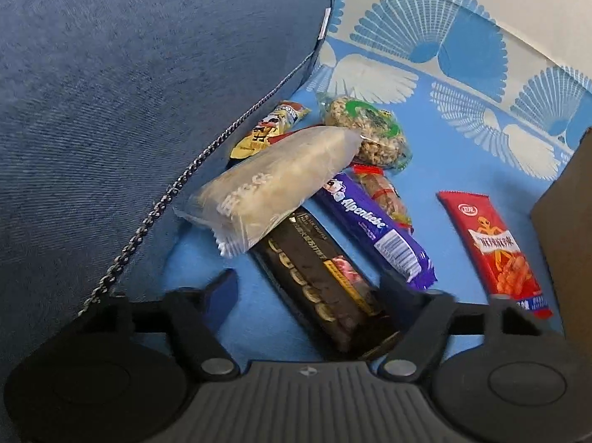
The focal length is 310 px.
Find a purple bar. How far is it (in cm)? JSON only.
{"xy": [369, 227], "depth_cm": 19.4}
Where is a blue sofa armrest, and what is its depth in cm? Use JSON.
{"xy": [110, 90], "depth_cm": 8.8}
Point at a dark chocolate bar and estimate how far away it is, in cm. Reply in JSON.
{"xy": [303, 252], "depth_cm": 17.2}
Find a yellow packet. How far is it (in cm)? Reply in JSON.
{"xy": [269, 127], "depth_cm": 26.3}
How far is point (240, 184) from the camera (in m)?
0.166
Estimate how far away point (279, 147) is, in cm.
20.1
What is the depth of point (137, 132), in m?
0.111
